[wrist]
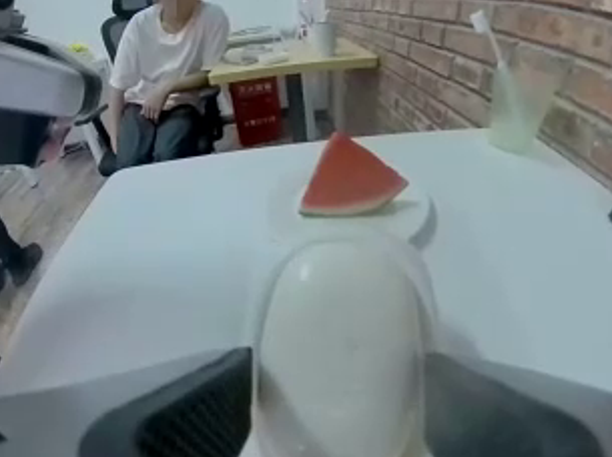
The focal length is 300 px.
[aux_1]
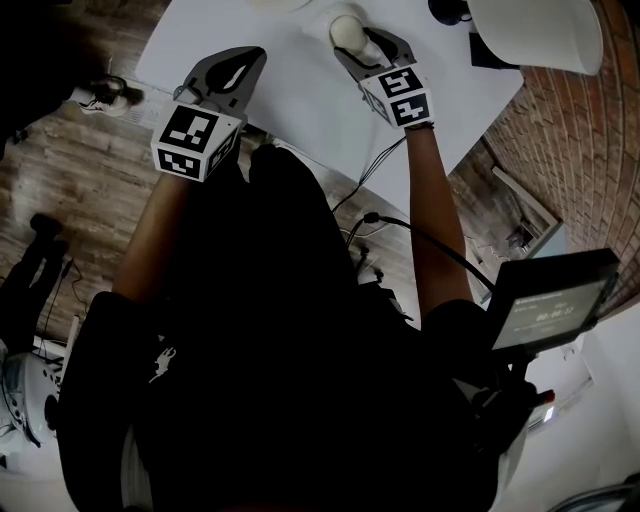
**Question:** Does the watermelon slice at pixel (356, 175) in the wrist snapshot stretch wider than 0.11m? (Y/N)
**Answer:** N

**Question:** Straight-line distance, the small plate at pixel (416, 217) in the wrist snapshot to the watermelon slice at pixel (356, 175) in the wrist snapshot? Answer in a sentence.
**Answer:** I'd say 0.064m.

